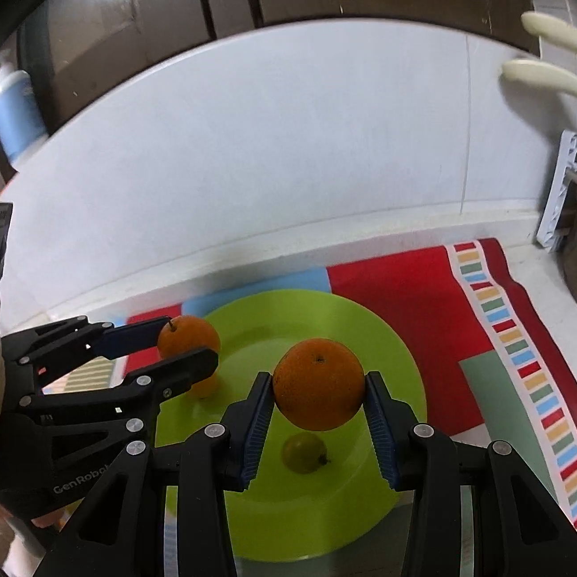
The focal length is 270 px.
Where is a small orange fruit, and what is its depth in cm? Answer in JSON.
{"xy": [318, 379], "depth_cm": 9.8}
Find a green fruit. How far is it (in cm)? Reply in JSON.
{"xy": [303, 451], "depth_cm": 14.3}
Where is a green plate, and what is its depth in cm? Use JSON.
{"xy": [290, 515], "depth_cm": 12.9}
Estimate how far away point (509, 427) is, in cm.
14.7
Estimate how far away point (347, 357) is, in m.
0.107
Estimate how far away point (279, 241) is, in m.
0.248
